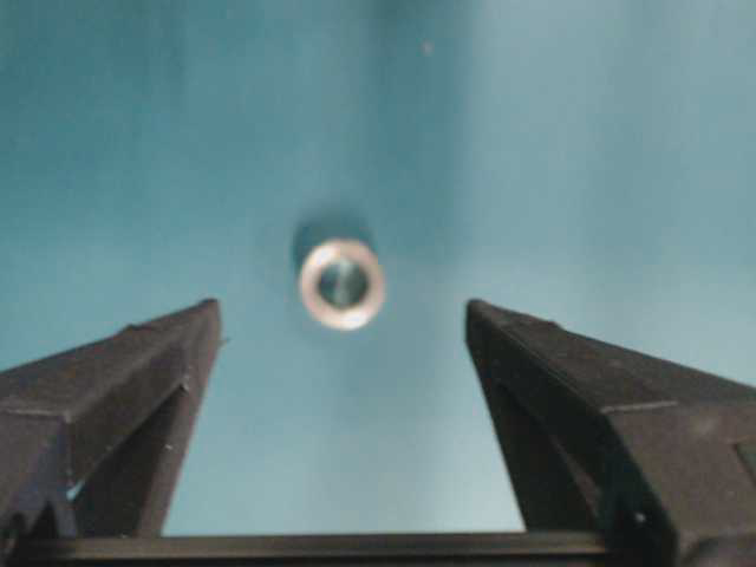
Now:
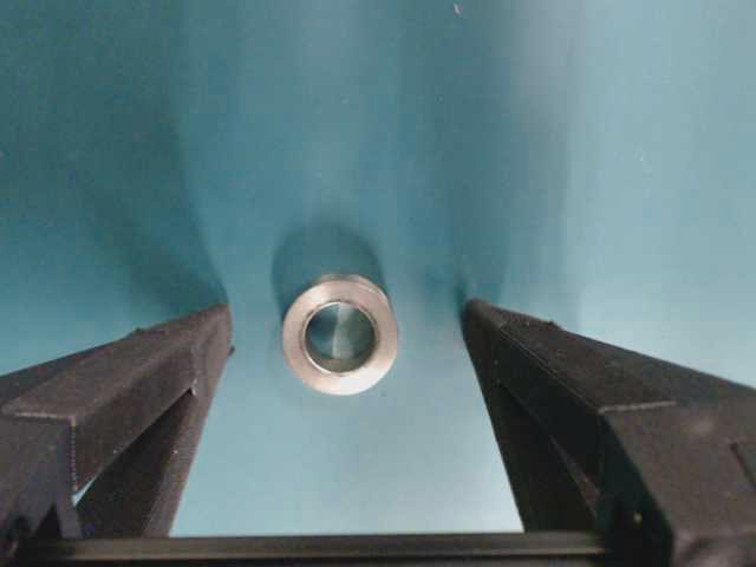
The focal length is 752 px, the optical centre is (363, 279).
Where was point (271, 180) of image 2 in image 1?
[292, 169]
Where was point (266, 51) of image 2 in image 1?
[291, 78]
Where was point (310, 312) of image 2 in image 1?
[319, 265]
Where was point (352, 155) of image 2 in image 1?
[351, 153]
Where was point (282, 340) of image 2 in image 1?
[298, 284]
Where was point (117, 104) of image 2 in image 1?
[184, 113]
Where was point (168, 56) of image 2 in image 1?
[221, 79]
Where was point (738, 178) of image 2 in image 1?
[630, 176]
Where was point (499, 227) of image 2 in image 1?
[456, 207]
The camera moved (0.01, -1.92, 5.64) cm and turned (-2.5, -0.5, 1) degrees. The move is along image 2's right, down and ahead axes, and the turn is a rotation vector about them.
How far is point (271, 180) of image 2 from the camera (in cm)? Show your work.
In image 1: (292, 169)
Lens distortion: small
With the camera's turn undone = (292, 169) rotated by (2.5, 0.5, -1) degrees = (296, 137)
Shift in y = 137 - 180 = -43 px
Pixels from centre = 137 - 279 = -142 px
Depth = (focal length × move down - pixels from centre × move ahead) / shift = (752 × (-1.92) - (-142) × 5.64) / (-43) = (-1443.84 - (-800.88)) / (-43) = -642.96 / (-43) = 15.0 cm
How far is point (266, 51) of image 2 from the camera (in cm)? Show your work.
In image 1: (291, 78)
Lens distortion: small
With the camera's turn undone = (291, 78) rotated by (2.5, 0.5, -1) degrees = (293, 44)
Shift in x = 293 - 266 = 27 px
Pixels from centre = 293 - 363 = -70 px
Depth = (focal length × move right - pixels from centre × move ahead) / shift = (752 × 0.01 - (-70) × 5.64) / 27 = (7.52 - (-394.8)) / 27 = 402.32 / 27 = 14.9 cm
